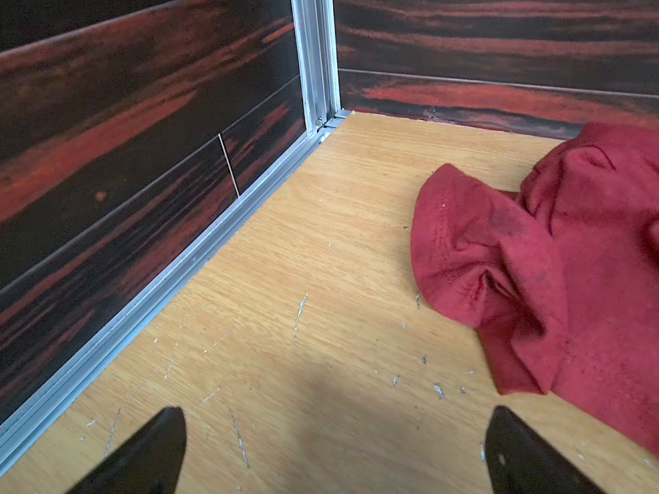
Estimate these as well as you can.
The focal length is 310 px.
**distance camera the spot at (105, 325)
Answer in cm.**
About 27.0 centimetres from the camera.

**how far is it the spot at (105, 325) to the spot at (287, 471)
Answer in cm.**
Around 21.0 centimetres, point to point.

**Give me the depth of the spot at (123, 195). Answer in cm.**
Approximately 25.6 centimetres.

**Give me the depth of the spot at (547, 205). Answer in cm.**
Estimated at 22.4 centimetres.

**Depth estimate for the spot at (14, 439), please. Answer in cm.**
21.2 centimetres or so.

**the camera and the spot at (544, 490) more than 10 centimetres apart?**
nope

**How far does the camera sit from the spot at (169, 226)? Answer in cm.**
I'd say 30.2 centimetres.

